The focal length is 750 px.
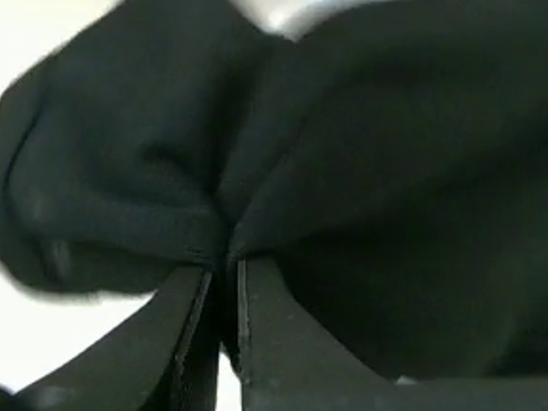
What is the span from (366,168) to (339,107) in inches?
0.59

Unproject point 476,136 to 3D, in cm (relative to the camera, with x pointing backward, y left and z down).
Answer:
(-18.4, -5.0, -1.7)

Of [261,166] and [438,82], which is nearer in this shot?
[261,166]

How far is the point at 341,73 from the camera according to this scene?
169 millimetres

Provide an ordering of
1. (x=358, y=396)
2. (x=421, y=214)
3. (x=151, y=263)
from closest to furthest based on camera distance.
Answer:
1. (x=358, y=396)
2. (x=151, y=263)
3. (x=421, y=214)

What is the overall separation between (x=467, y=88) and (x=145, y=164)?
0.087m

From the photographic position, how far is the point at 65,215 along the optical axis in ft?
0.481

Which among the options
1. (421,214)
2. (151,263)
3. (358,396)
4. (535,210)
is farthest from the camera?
(535,210)

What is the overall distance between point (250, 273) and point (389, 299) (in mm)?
52

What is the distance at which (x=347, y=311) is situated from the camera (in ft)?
0.504

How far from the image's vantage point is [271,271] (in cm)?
12.3

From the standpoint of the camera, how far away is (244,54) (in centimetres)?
16.8

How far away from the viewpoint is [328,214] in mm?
150

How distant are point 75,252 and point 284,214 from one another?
0.043 metres

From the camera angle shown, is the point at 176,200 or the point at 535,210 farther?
the point at 535,210

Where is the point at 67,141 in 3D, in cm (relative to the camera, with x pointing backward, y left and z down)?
(-15.6, 4.3, -1.3)

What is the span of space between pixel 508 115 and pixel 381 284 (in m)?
0.063

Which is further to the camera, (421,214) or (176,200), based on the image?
(421,214)

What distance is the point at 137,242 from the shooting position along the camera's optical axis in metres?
0.141

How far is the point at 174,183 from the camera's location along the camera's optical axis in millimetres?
147

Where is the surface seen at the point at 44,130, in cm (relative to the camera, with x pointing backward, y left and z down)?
(-15.8, 4.9, -1.6)

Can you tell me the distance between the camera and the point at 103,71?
0.547 ft

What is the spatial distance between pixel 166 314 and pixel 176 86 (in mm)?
72
